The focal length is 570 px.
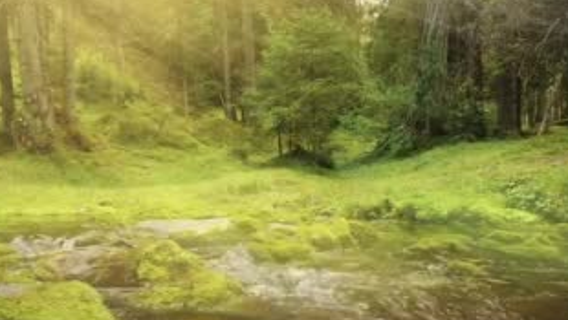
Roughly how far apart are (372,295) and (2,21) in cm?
2114

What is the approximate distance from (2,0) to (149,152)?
26.3ft

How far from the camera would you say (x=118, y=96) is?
3199 cm

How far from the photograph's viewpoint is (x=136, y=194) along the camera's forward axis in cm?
1621

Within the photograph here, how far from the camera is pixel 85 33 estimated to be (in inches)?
985

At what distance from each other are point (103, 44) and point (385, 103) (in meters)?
15.3

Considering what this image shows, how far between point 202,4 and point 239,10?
2.32 metres

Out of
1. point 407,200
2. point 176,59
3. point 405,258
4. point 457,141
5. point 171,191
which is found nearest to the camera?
point 405,258

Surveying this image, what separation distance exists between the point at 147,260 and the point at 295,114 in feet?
52.6

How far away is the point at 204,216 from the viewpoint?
11.6m

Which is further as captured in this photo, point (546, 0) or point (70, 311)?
point (546, 0)

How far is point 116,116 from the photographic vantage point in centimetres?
2680

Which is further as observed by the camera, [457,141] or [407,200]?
[457,141]

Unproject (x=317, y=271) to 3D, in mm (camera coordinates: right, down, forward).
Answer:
(418, 1391, 6929)

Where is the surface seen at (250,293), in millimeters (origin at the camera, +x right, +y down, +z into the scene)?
(-365, 1439, 5960)

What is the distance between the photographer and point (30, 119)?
18.9 m

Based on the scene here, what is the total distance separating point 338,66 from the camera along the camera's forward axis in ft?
74.7

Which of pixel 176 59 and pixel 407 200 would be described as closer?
pixel 407 200

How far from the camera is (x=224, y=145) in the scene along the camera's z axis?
29.4 metres

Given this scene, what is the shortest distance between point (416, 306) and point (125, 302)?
2887mm

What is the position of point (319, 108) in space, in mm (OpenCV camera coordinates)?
(1386, -1961, 22536)

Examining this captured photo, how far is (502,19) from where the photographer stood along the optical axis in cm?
1598

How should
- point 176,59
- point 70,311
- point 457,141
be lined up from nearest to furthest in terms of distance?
point 70,311 < point 457,141 < point 176,59
